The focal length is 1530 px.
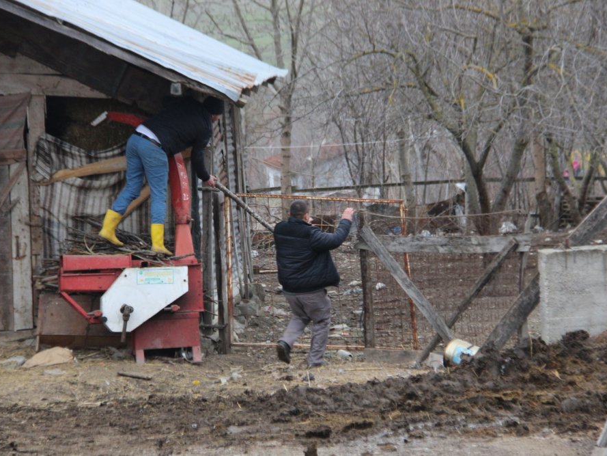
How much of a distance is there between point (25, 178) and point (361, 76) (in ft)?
46.3

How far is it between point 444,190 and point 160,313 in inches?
2072

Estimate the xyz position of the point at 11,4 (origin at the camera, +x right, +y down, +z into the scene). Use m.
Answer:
(-2.91, -2.23, 15.30)

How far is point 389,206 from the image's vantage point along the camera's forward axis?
35913mm

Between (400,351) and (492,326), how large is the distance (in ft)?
4.07

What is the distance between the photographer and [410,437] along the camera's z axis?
34.2 ft

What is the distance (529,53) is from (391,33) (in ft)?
10.3

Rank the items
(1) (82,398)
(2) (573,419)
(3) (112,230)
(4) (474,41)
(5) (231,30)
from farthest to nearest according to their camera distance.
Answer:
(5) (231,30), (4) (474,41), (3) (112,230), (1) (82,398), (2) (573,419)

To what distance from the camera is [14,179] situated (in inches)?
674

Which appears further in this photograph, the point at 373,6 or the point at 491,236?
the point at 373,6

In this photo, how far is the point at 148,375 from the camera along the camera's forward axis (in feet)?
50.2

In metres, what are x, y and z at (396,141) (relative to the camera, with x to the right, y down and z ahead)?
(2.32, -2.15, 38.29)

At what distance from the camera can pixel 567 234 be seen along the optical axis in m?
36.5

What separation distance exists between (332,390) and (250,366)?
3915mm

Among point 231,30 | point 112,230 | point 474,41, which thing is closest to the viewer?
point 112,230

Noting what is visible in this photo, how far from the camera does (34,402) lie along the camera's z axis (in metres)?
13.3

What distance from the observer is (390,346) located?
59.6ft

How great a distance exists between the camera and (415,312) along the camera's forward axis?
17.6 metres

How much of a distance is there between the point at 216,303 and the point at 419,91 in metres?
12.3

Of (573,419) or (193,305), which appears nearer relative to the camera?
(573,419)

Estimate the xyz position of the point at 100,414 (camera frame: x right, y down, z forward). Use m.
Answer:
(-1.65, 1.52, 12.46)

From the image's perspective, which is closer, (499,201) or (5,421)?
(5,421)

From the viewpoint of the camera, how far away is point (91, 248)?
664 inches
